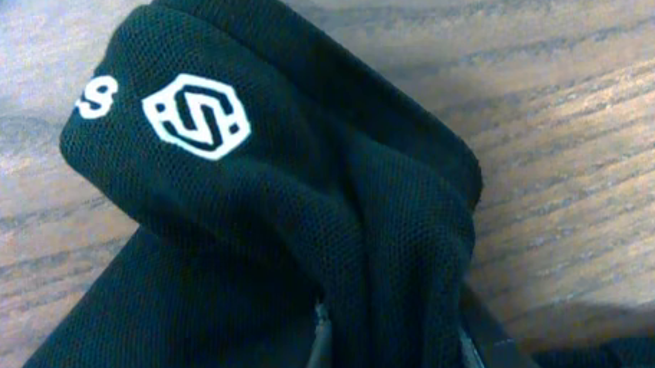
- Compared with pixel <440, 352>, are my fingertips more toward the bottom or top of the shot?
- Top.
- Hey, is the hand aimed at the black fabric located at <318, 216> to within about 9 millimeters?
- No.
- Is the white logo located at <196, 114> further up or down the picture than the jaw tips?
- Up.
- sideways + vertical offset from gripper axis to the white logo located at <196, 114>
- Left 42 millimeters, up 32 millimeters.
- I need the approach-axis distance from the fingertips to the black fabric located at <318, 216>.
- 11 millimeters.
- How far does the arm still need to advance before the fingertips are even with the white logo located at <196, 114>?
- 22 millimeters.
